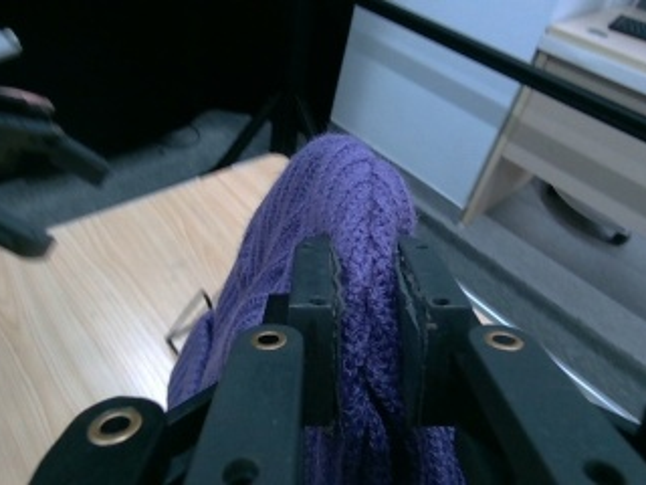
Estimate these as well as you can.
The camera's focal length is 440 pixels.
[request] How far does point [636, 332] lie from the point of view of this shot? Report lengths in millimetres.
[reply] 1378 mm from the camera.
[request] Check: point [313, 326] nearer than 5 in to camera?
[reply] yes
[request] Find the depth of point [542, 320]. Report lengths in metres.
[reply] It's about 1.368 m away.
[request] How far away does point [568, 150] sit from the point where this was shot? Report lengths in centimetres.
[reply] The camera is 129.5 cm from point [568, 150].
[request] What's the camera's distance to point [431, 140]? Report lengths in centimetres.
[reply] Estimated at 161.2 cm.
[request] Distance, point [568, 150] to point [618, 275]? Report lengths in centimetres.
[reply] Approximately 58.1 cm.
